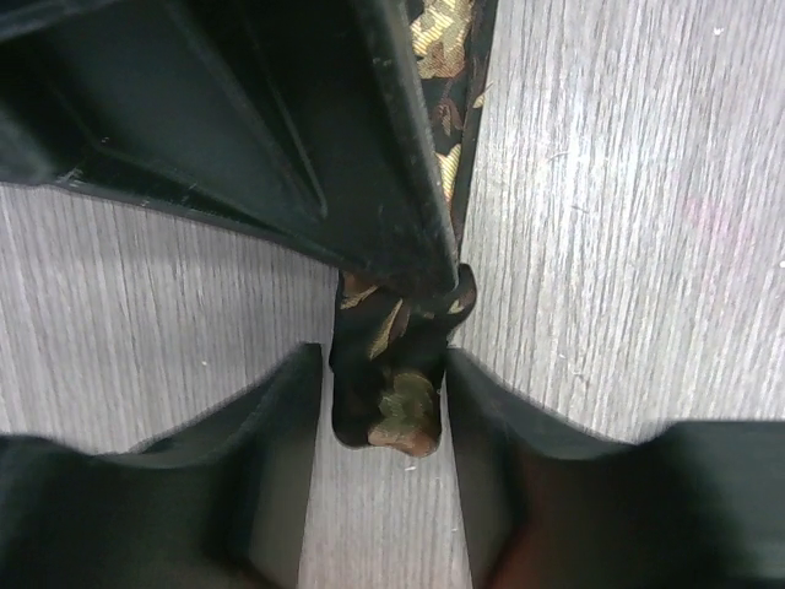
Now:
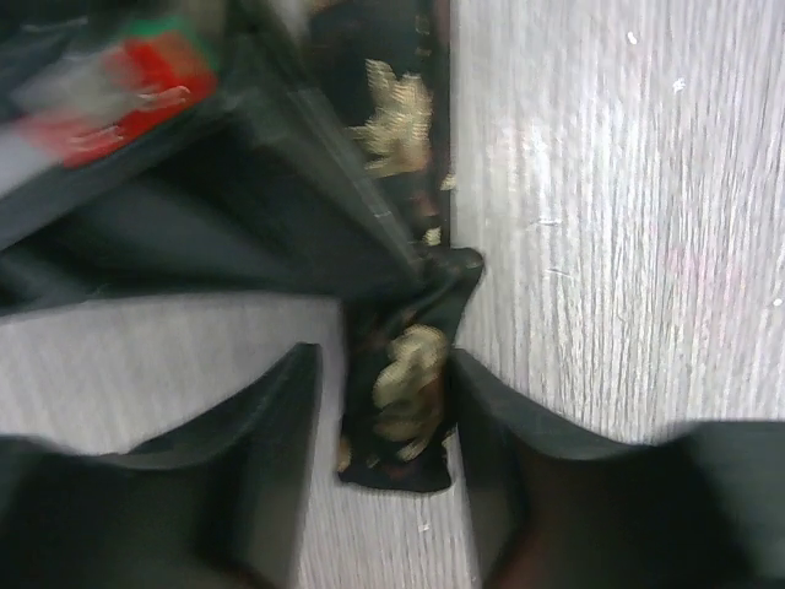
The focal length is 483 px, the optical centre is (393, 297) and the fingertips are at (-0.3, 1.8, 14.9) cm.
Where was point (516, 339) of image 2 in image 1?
[529, 275]
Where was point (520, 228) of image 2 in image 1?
[547, 160]
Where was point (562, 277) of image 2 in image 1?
[582, 215]
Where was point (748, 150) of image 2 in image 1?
[775, 106]
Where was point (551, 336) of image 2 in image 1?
[563, 276]
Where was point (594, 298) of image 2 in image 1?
[610, 241]
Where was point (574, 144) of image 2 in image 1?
[610, 79]
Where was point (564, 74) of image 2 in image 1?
[611, 8]
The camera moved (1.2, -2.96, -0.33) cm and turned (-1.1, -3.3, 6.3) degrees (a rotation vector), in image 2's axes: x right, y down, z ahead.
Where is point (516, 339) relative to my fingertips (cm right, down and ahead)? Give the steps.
Match in image 1: (529, 275)
Lens distortion: small
Without the rotation = (529, 275) rotated by (1.1, 3.3, -6.3) degrees = (556, 249)
Parallax in y = 249 − 339 = -90 px
Pixels from centre = 249 − 297 = -48 px
Depth = (focal length × move down − pixels from centre × move ahead) ÷ parallax = (483 × (-2.96) − (-48) × (-0.33)) ÷ (-90) = (-1429.68 − 15.84) ÷ (-90) = -1445.52 ÷ (-90) = 16.1 cm
Right of the camera = (x − centre x) × depth ÷ focal length = (516 − 393) × 16.1 ÷ 483 = 4.1 cm
Down from the camera = (y − centre y) × depth ÷ focal length = (339 − 297) × 16.1 ÷ 483 = 1.4 cm
Offset = (right, down, depth) − fingertips = (4.1, 1.4, 16.1) − (-0.3, 1.8, 14.9) = (4.4, -0.4, 1.2) cm
If I closed now, would that point be between the fingertips? maybe
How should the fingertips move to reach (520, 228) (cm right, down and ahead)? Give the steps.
Match in image 1: (547, 160)
Lens distortion: small
Without the rotation = (547, 160) rotated by (1.1, 3.3, -6.3) degrees = (562, 129)
Parallax in y = 129 − 228 = -99 px
Pixels from centre = 129 − 297 = -168 px
Depth = (focal length × move down − pixels from centre × move ahead) ÷ parallax = (483 × (-2.96) − (-168) × (-0.33)) ÷ (-99) = (-1429.68 − 55.44) ÷ (-99) = -1485.12 ÷ (-99) = 15.0 cm
Right of the camera = (x − centre x) × depth ÷ focal length = (520 − 393) × 15.0 ÷ 483 = 3.9 cm
Down from the camera = (y − centre y) × depth ÷ focal length = (228 − 297) × 15.0 ÷ 483 = -2.1 cm
Offset = (right, down, depth) − fingertips = (3.9, -2.1, 15.0) − (-0.3, 1.8, 14.9) = (4.2, -3.9, 0.1) cm
If I closed now, would that point be between the fingertips? no
